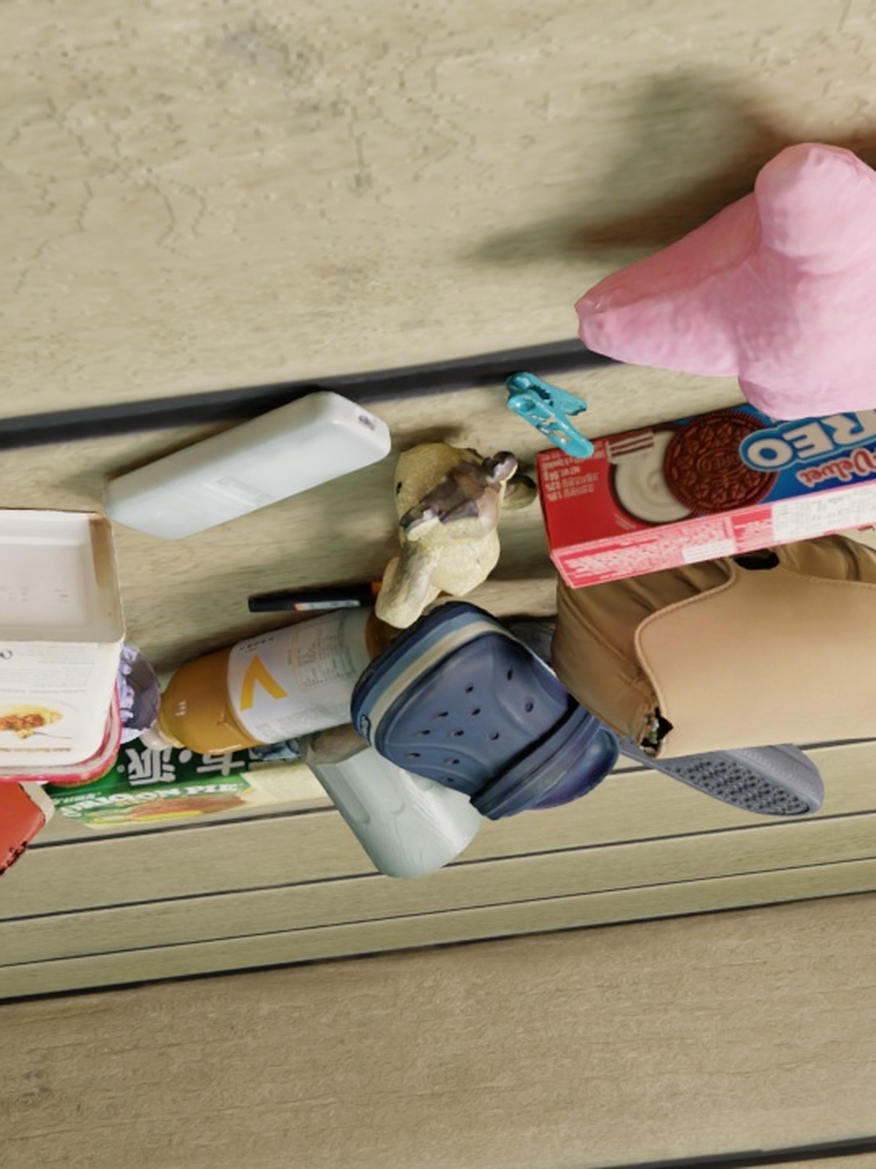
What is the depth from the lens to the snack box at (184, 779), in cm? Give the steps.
Edge pixels: (47, 793), (307, 768)
Physical size across the view ≈ 19.4 cm
Apparent size = √((307 - 47)² + (793 - 768)²) = 261 px
Focal length ≈ 1490 px
Depth = focal length · physical size / apparent size = 1490 · 19.4 / 261 = 110.8 cm
